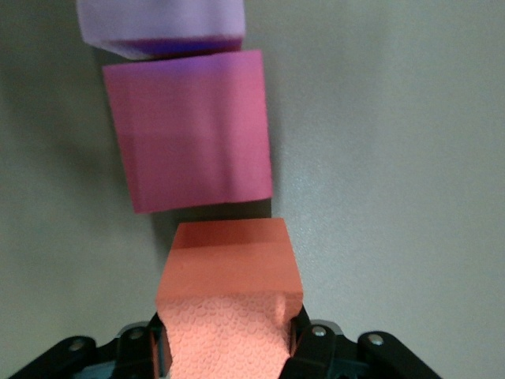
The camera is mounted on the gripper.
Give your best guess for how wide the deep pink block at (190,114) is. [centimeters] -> It measures about 5.8cm.
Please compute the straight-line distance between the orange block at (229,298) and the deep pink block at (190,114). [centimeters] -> Around 7.2cm, point to point.
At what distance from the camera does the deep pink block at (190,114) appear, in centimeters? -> I'd estimate 11.7cm.
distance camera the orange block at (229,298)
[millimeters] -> That's 119mm.
